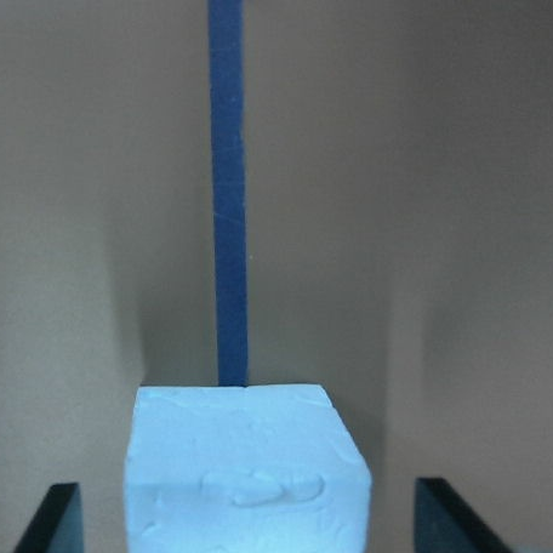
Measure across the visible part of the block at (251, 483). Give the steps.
Real size ≈ 5.6 cm
Edge pixels: (124, 483), (370, 483)
Size in pixels = 370 - 124 = 246 px
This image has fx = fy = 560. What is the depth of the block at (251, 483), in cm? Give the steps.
Depth = focal length * real size / size in pixels = 560 * 5.6 / 246 = 12.7 cm
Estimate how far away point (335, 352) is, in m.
0.18
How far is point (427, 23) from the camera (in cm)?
16.3
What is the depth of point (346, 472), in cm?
12.9
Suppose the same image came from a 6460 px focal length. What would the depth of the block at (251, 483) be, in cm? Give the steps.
Depth = focal length * real size / size in pixels = 6460 * 5.6 / 246 = 147.1 cm
